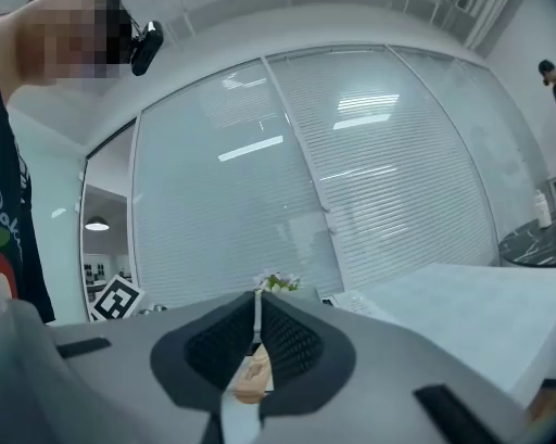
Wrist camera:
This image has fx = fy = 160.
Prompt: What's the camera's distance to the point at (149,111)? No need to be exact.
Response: Looks like 0.93m.

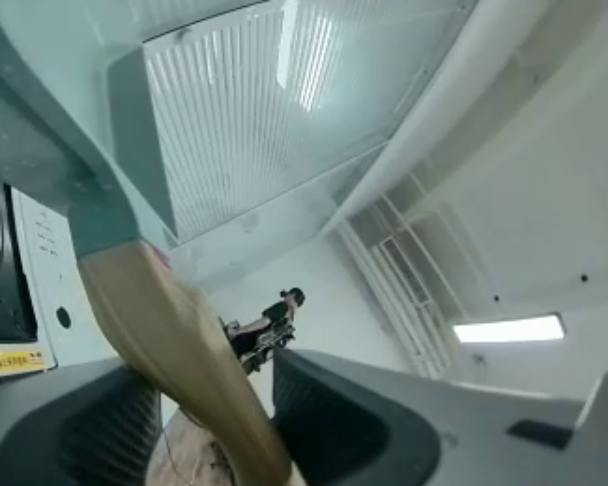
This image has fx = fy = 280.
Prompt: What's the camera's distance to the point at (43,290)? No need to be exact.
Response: Looks like 0.18m.

